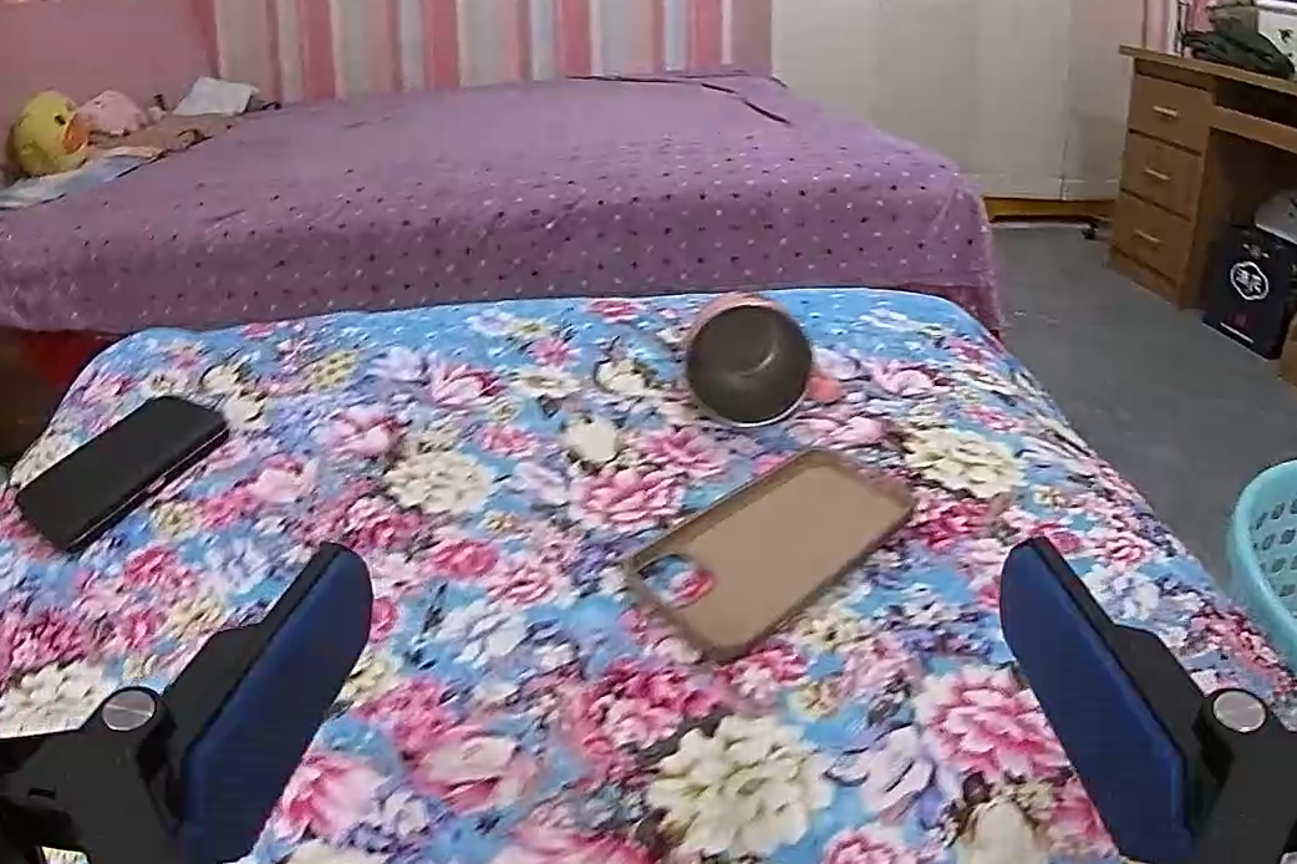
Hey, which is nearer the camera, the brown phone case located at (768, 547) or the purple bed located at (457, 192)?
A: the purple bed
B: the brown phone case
B
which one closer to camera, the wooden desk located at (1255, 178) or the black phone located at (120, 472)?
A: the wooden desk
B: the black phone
B
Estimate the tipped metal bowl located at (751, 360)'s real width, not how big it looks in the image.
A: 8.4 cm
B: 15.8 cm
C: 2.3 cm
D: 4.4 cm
A
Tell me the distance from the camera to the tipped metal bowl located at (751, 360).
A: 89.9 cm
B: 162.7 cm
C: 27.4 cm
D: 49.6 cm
D
